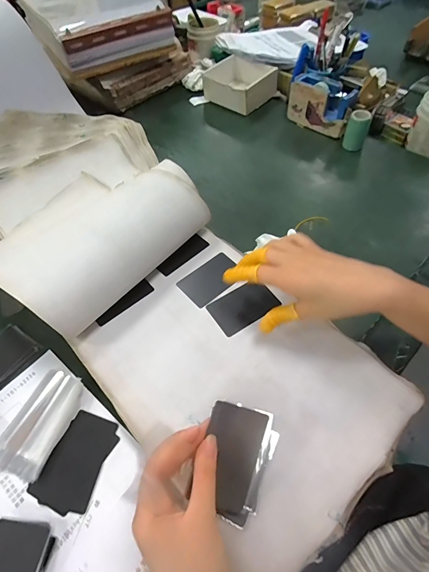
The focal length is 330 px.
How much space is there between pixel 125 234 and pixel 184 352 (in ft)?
0.525

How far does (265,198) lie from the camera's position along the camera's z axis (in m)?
0.597

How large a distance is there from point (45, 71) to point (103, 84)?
0.176m

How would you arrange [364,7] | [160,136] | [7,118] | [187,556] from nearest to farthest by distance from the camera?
[187,556] < [7,118] < [160,136] < [364,7]

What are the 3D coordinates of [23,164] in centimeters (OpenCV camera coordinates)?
(-32.8, -20.8, 57.0)

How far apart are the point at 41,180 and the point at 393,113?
706 mm

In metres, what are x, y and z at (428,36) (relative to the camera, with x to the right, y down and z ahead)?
(0.530, -0.617, 0.822)

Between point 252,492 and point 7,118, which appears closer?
point 252,492

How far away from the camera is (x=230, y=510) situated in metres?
0.300

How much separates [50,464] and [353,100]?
2.477 feet

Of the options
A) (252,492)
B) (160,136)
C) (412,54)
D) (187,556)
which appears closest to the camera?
(187,556)

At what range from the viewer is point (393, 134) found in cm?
70.3

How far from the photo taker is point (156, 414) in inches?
13.99

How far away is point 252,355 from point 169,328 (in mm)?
108

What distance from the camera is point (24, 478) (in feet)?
1.175

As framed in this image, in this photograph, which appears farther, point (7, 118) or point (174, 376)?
point (7, 118)

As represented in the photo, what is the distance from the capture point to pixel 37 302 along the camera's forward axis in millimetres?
358

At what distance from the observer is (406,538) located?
12.72 inches

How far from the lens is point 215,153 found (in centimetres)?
67.7

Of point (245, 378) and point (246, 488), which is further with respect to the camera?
point (245, 378)

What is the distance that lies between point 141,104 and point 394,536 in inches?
36.05

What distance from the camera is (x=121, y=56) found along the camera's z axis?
722 millimetres

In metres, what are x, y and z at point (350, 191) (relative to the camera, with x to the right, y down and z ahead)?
(0.237, -0.164, 0.579)
